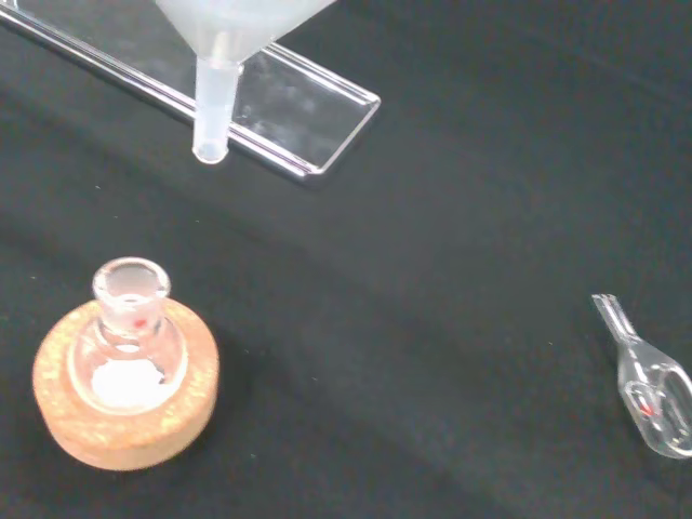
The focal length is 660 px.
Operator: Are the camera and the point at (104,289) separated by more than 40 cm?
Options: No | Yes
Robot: No
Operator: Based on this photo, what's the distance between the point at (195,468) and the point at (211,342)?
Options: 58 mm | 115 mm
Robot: 58 mm
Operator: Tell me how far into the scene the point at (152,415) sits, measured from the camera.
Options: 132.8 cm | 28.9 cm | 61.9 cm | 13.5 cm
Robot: 28.9 cm
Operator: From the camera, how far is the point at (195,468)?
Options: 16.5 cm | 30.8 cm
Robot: 30.8 cm
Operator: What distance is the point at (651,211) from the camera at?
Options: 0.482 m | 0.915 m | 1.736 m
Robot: 0.482 m
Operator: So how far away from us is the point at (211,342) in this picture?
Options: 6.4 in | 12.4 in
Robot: 12.4 in
